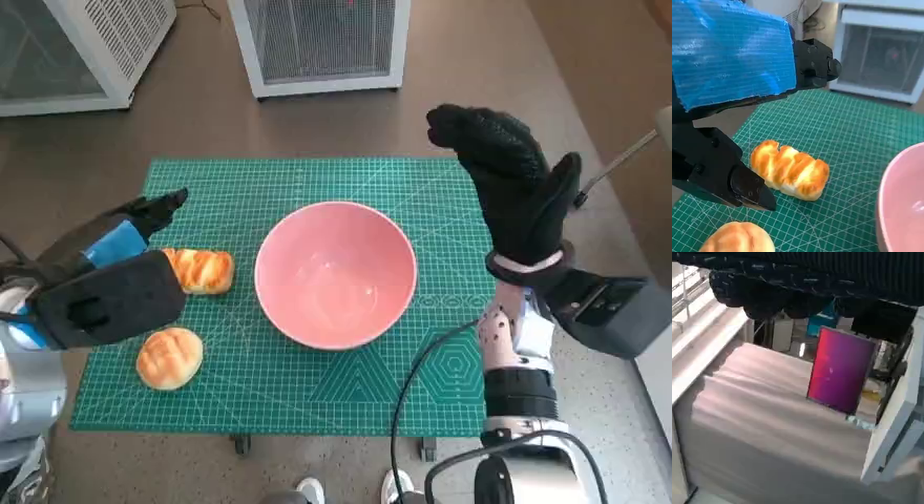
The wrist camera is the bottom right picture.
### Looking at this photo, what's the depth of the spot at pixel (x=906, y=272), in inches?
About 2.5 inches

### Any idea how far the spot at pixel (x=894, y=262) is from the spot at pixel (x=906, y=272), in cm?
About 0.3 centimetres

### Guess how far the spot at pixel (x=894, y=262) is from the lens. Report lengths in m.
About 0.063 metres

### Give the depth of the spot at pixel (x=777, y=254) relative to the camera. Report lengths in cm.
About 6.9 centimetres

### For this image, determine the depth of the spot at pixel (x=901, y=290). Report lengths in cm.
About 6.6 centimetres

